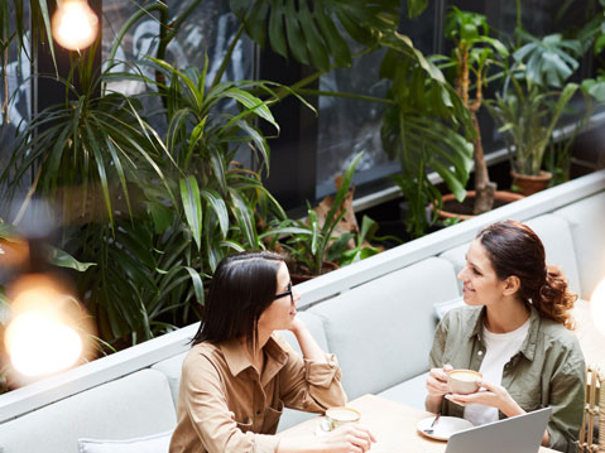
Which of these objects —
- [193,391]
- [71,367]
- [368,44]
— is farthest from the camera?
[368,44]

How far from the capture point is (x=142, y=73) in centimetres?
505

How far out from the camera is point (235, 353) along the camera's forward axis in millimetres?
3603

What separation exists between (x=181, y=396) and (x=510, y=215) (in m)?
2.73

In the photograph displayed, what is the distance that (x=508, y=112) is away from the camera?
22.7 feet

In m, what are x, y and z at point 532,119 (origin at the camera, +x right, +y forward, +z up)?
(1.19, 6.88, 0.55)

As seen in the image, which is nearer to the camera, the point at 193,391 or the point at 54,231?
the point at 193,391

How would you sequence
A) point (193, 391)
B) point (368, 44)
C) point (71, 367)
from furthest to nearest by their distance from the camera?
1. point (368, 44)
2. point (71, 367)
3. point (193, 391)

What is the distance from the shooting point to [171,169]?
15.6 ft

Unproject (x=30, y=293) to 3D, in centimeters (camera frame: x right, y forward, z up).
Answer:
(-97, 474, -24)

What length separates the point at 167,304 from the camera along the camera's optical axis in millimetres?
4991

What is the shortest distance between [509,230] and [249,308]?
80cm

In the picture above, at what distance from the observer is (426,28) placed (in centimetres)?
690

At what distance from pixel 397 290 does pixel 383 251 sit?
0.60m

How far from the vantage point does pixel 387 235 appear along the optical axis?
21.2ft

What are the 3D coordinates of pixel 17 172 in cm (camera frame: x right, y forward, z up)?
(-95, 440, 18)

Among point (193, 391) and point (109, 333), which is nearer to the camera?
point (193, 391)

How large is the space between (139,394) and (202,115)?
115 cm

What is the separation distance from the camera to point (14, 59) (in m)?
4.75

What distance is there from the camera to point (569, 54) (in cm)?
739

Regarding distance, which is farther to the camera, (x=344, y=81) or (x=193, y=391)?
(x=344, y=81)

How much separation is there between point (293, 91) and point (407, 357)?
1228 mm

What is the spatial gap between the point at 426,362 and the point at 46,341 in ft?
5.28
